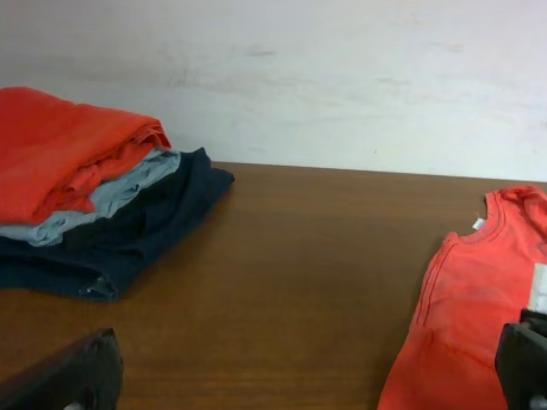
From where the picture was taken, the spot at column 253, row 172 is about 60.2 centimetres away.
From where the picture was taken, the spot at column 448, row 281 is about 37.3 centimetres away.
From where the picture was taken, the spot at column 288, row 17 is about 53.0 centimetres away.
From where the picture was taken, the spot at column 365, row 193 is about 55.2 centimetres away.
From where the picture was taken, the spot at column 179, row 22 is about 54.5 centimetres away.
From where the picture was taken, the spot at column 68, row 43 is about 57.0 centimetres away.
